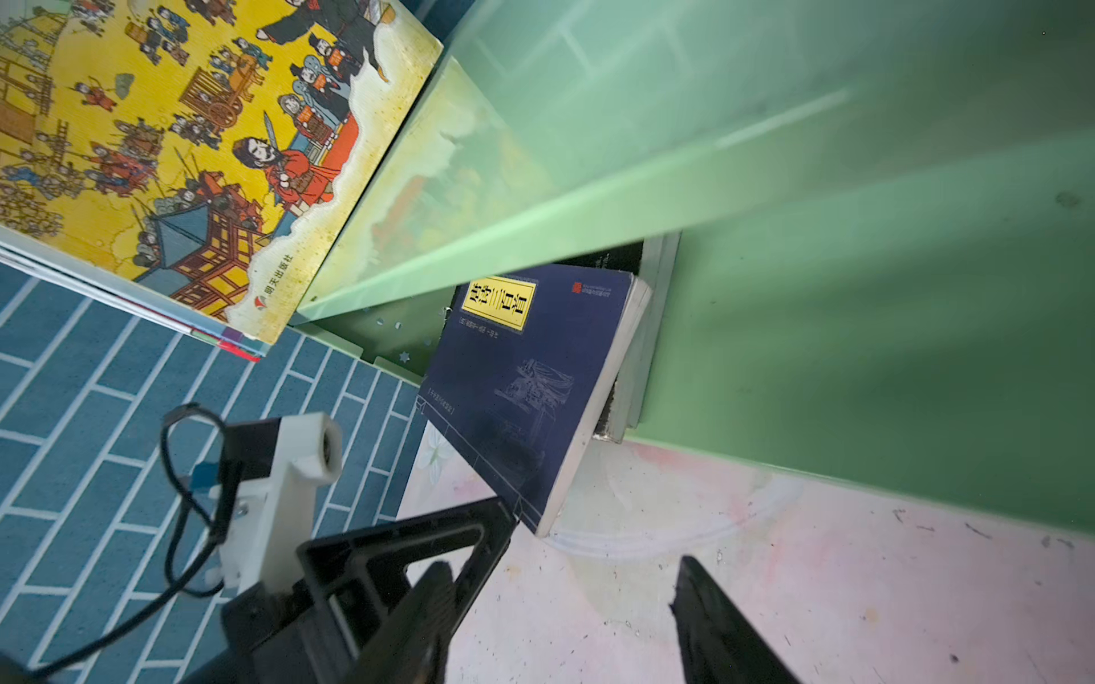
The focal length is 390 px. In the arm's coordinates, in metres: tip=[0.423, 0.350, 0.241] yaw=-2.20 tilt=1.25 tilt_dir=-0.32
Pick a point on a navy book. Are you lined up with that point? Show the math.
Navy book: pixel (538, 333)
Going straight down, the gripper lands at: (814, 633)
Offset right in the picture ≈ -0.038 m
Offset up in the picture ≈ 0.116 m
Picture right, in the arm's axes = (cos(yaw), sin(yaw)) = (cos(-2.20), sin(-2.20)) = (-0.589, -0.808)
Picture up, in the arm's axes = (-sin(yaw), cos(yaw)) = (0.808, -0.589)
Move = offset right * picture right + offset up * picture up = -0.038 * (-0.589, -0.808) + 0.116 * (0.808, -0.589) = (0.116, -0.038) m
New position = tip + move = (0.423, 0.350) + (0.116, -0.038) = (0.539, 0.312) m
Length of the move = sqrt(0.116^2 + (-0.038)^2) = 0.122 m
Lined up (within 0.02 m)? 0.122 >= 0.02, so no
